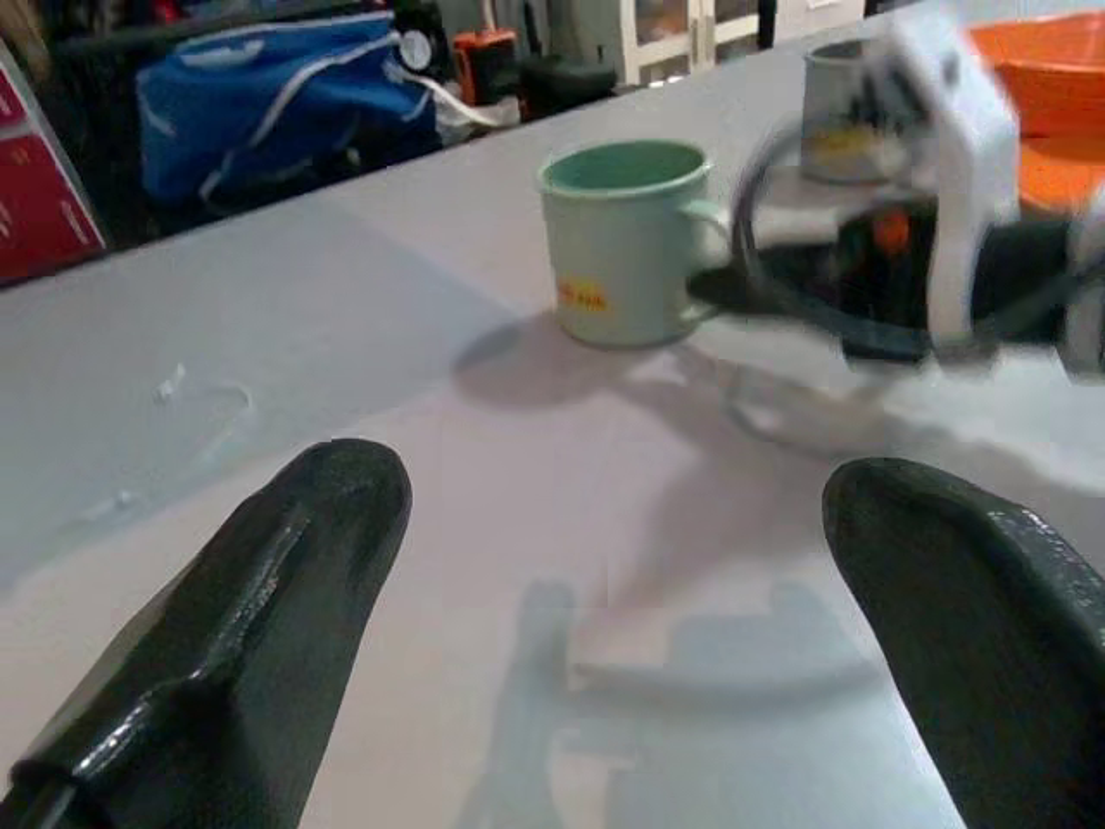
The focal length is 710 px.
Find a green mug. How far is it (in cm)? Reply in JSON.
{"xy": [627, 208], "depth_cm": 29.8}
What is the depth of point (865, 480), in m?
0.093
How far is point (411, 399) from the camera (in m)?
0.331
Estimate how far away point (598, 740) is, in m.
0.187
